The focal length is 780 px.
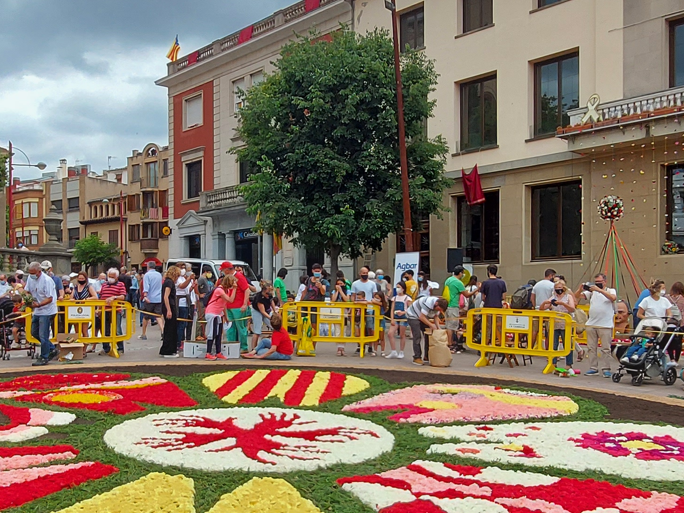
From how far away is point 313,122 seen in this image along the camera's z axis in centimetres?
2310

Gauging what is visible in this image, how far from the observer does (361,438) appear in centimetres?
720

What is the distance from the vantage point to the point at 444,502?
5.25m

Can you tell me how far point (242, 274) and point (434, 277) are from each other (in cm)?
1198

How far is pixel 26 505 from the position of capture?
4.93 metres

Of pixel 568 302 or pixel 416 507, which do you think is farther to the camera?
pixel 568 302

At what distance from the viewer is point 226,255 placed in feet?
118

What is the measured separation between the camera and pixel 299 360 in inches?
577

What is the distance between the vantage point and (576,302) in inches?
657

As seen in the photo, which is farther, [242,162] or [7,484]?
[242,162]

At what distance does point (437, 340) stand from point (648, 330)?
348 centimetres

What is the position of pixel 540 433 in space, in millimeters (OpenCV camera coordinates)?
(1918, 1756, 7637)

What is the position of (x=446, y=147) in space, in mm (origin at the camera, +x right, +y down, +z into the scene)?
(3175, -3299, 24902)

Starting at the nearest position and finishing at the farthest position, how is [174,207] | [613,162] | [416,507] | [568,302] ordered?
1. [416,507]
2. [568,302]
3. [613,162]
4. [174,207]

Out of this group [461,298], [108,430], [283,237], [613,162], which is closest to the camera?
[108,430]

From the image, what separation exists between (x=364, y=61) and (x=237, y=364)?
1244cm

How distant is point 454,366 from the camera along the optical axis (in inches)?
565

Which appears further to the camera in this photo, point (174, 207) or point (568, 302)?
point (174, 207)

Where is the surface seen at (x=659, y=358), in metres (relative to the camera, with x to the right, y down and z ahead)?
(4.80, 1.60, 12.12)

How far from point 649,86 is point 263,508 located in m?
18.9

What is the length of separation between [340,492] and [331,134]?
18475mm

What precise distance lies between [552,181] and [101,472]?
19.4 m

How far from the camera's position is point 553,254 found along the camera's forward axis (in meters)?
23.1
